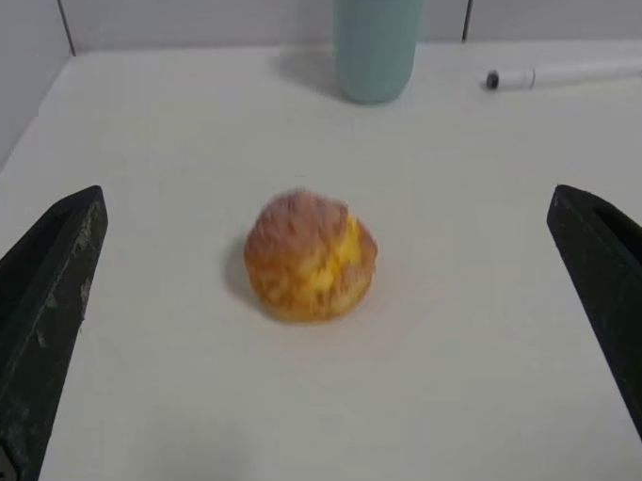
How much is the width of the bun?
0.08 meters wide.
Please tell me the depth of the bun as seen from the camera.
0.33 meters or so.
